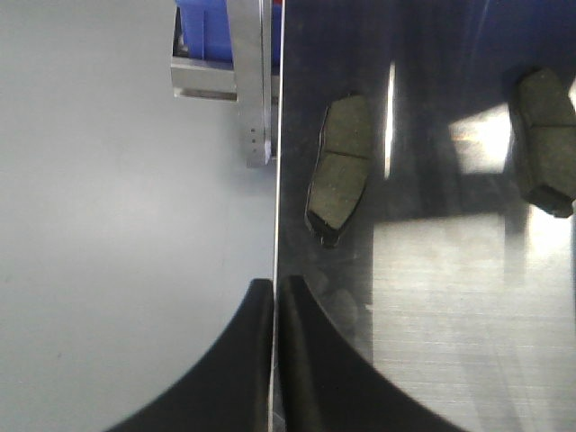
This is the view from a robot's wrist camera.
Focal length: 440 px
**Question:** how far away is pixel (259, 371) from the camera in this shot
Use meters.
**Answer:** Close to 0.075 meters.

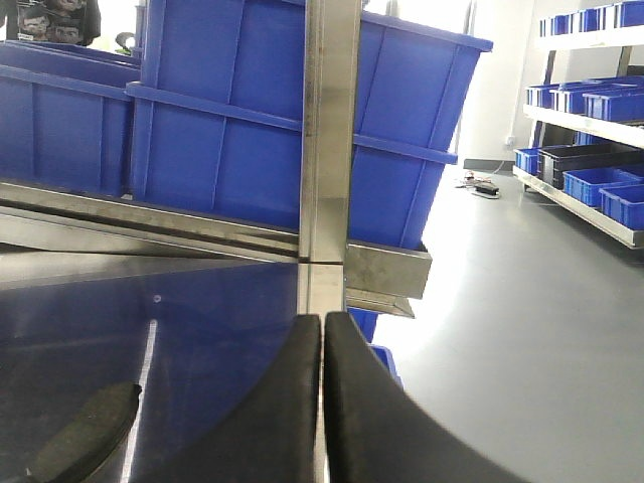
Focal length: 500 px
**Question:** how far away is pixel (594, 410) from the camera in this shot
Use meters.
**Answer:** Close to 1.759 meters.

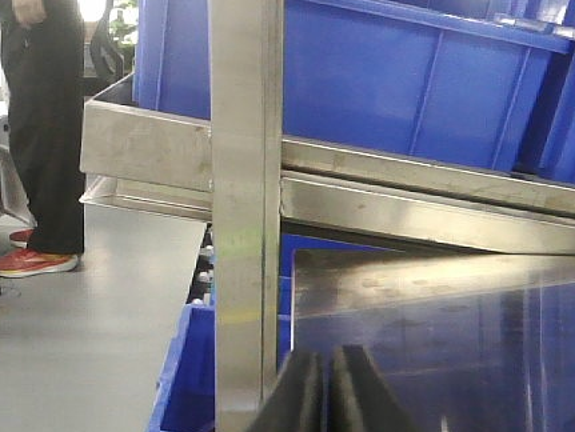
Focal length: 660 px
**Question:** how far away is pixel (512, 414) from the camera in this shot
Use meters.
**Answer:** Close to 0.392 meters.

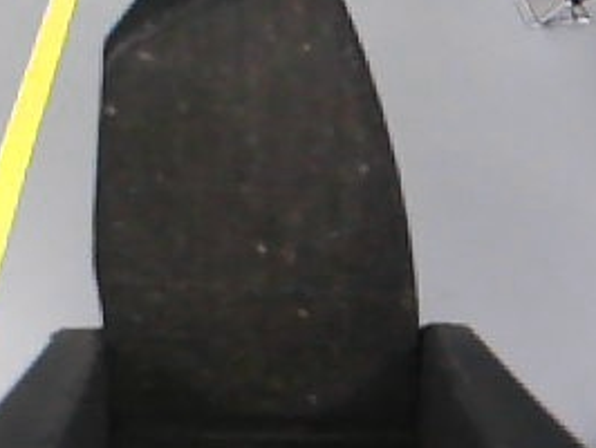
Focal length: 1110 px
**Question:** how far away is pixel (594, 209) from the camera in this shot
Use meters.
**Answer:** Close to 1.646 meters.

